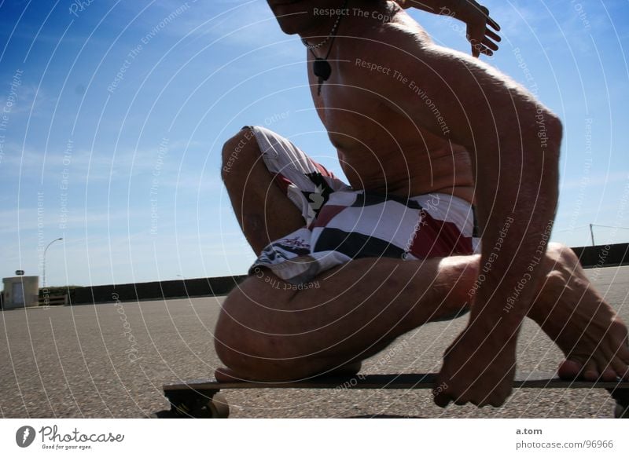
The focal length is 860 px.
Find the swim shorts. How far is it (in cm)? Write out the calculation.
Pixel: (355, 219)
Opposite edges: (275, 181), (478, 241)
Size in the image = √((478 - 275)² + (241 - 181)²) = 212 px
Real size ≈ 39.0 cm
Depth = focal length × real size / size in the image = 860 × 39.0 / 212 = 158.2 cm
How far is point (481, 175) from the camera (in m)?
1.253
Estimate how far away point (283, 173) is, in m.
1.894
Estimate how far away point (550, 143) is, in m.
1.215
